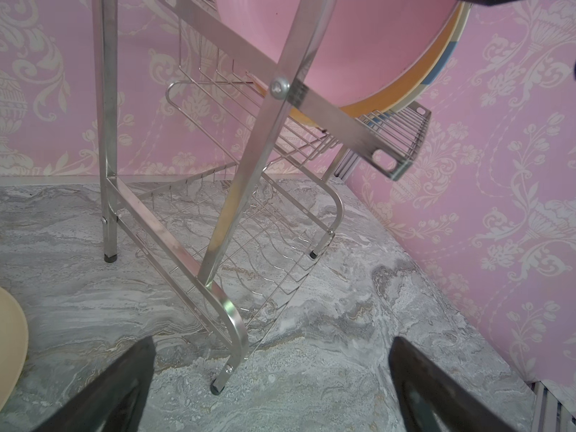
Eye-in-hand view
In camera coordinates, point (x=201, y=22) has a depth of 14 cm.
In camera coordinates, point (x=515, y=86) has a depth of 60 cm.
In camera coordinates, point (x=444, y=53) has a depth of 20 cm.
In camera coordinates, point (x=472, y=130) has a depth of 67 cm.
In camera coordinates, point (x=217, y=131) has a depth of 53 cm.
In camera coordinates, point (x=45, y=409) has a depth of 22 cm.
